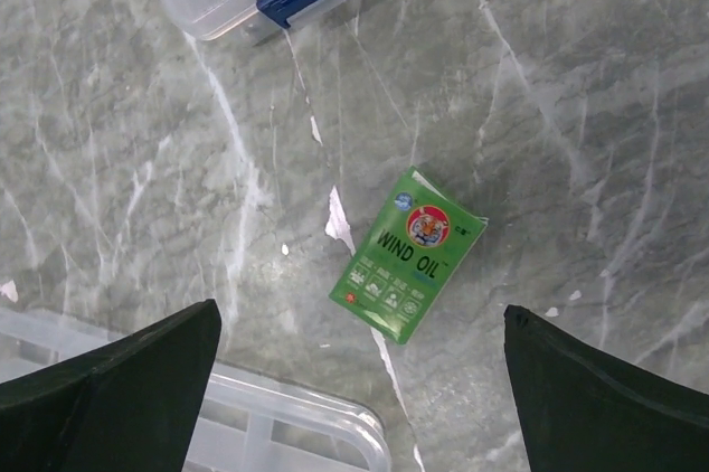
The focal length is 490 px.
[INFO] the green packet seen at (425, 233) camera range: 0.17 metres
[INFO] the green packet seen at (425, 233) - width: 0.03 metres
